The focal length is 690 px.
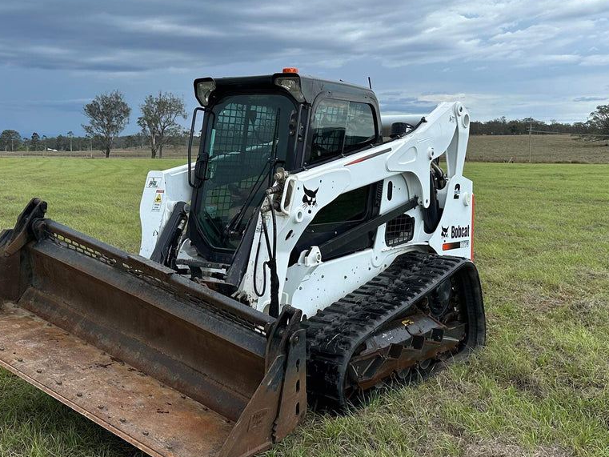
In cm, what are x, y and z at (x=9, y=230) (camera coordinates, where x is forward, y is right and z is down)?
(530, -230, 1)

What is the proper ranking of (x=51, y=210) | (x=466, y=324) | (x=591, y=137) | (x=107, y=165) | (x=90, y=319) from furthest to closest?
1. (x=591, y=137)
2. (x=107, y=165)
3. (x=51, y=210)
4. (x=466, y=324)
5. (x=90, y=319)

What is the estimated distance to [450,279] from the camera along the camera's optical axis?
6.06 m

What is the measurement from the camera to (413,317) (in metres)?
5.43

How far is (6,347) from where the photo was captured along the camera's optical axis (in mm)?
4410

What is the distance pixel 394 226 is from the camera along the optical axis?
6.12 m

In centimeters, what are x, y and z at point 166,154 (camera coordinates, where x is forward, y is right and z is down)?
(6622, -1352, -732)

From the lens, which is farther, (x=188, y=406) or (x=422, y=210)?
(x=422, y=210)

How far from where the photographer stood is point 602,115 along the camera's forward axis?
7515 cm

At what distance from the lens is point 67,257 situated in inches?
194

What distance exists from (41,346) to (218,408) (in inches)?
53.4

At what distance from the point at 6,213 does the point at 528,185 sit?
1849cm

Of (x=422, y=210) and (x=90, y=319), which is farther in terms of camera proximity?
(x=422, y=210)

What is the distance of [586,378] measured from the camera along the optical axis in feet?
17.7

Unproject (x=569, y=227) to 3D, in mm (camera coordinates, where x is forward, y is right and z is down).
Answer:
(14253, 5441, -39)

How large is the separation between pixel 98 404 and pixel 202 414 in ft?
1.89

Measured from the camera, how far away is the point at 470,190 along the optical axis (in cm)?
690

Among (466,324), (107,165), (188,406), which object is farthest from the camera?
(107,165)

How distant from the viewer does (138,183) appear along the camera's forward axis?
25119 mm

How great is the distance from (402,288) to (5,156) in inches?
2236

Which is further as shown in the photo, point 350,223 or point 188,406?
point 350,223

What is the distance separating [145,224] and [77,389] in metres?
1.95

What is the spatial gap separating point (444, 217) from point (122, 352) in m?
3.34
